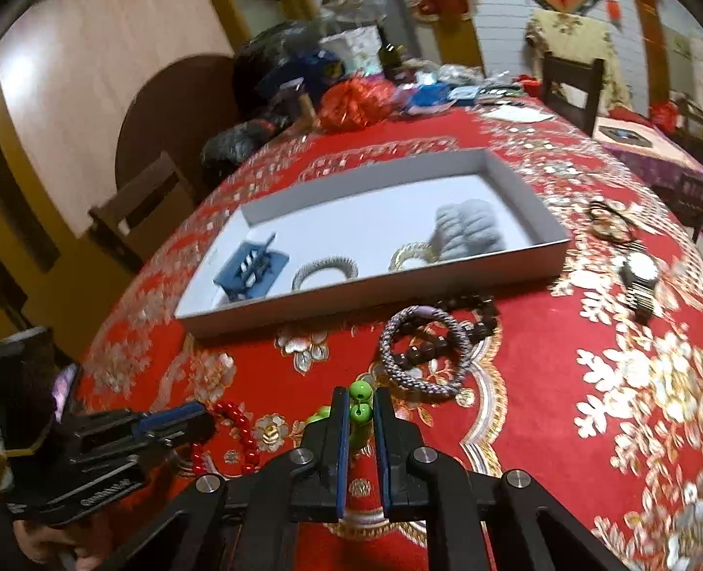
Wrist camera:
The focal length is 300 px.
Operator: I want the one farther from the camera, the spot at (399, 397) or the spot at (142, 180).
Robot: The spot at (142, 180)
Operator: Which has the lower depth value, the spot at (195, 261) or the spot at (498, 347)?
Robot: The spot at (498, 347)
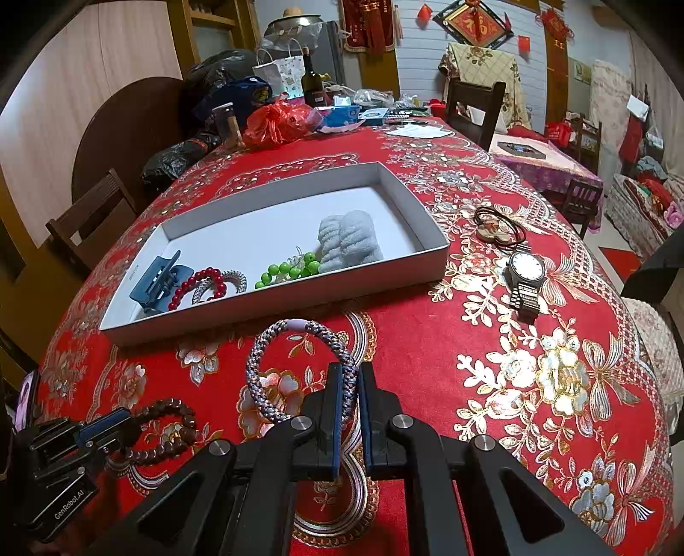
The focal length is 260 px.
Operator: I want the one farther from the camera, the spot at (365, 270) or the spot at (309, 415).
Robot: The spot at (365, 270)
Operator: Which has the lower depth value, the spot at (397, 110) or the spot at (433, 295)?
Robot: The spot at (433, 295)
